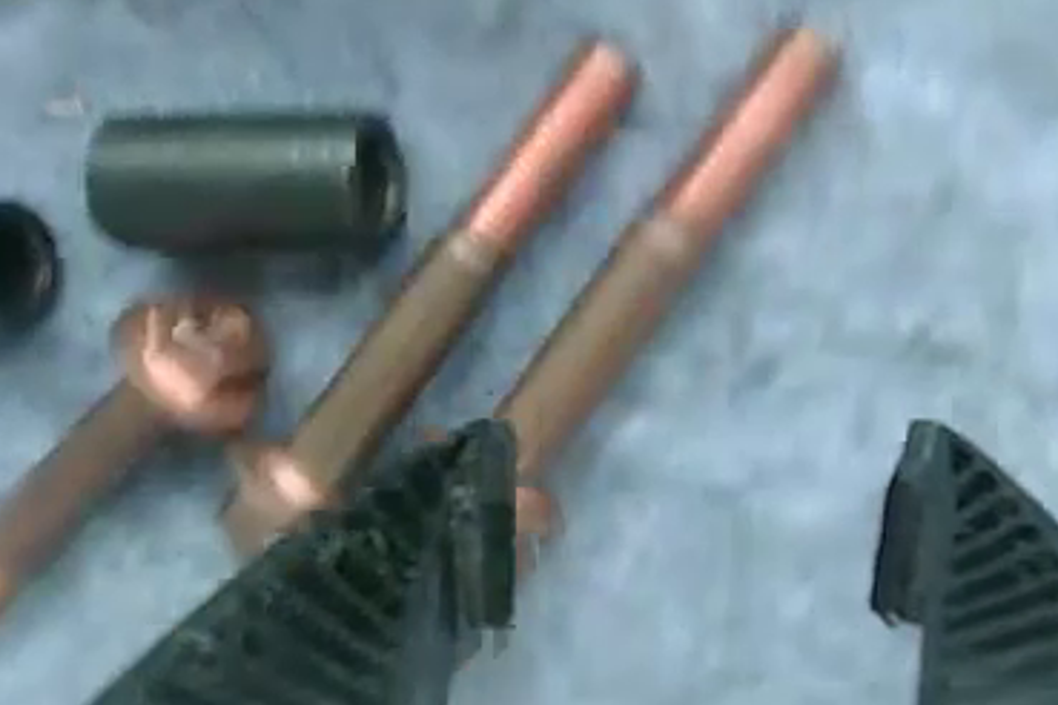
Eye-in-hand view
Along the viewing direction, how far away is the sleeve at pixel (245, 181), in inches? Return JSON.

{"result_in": 5.8}

